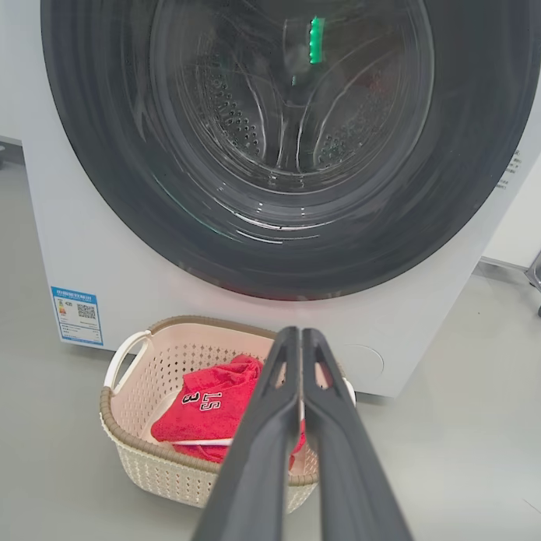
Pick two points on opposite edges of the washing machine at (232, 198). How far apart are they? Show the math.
Actual size ≈ 59.8 cm
Opposite edges: (32, 198), (511, 198)
Apparent size = 511 − 32 = 479 px
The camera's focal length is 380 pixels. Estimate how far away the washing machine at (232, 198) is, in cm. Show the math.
Distance from the camera = focal length × actual size / apparent size = 380 × 59.8 / 479 = 47.4 cm
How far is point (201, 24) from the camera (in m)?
0.392
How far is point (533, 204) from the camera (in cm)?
107.4
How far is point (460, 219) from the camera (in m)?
0.418
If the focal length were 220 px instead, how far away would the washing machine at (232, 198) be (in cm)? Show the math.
Distance from the camera = focal length × actual size / apparent size = 220 × 59.8 / 479 = 27.5 cm
